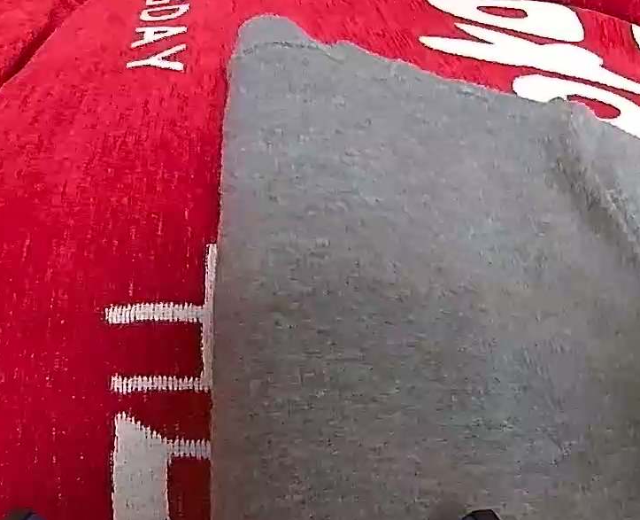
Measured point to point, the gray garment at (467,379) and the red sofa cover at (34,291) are 15.5 centimeters apart.
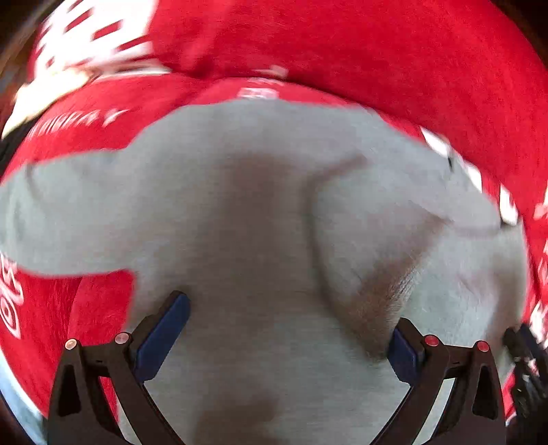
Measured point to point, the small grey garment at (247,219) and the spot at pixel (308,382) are 10.3 centimeters apart.
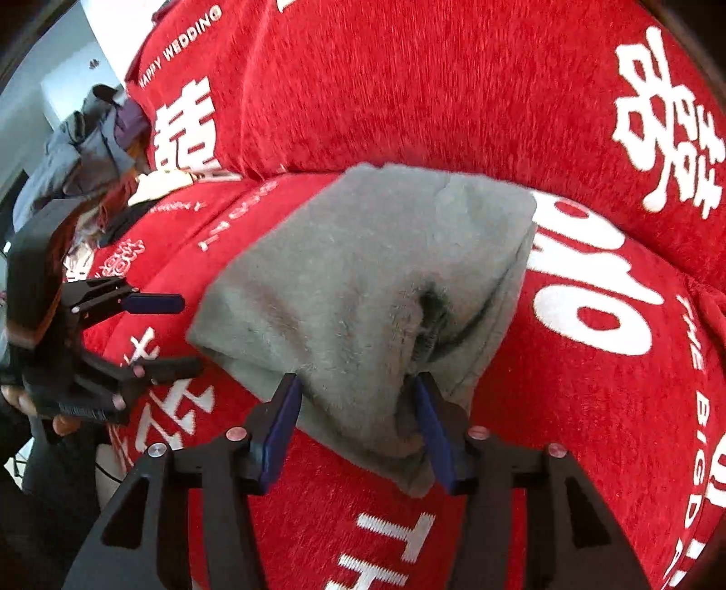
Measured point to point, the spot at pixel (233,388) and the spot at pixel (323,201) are 18.6 centimeters apart.
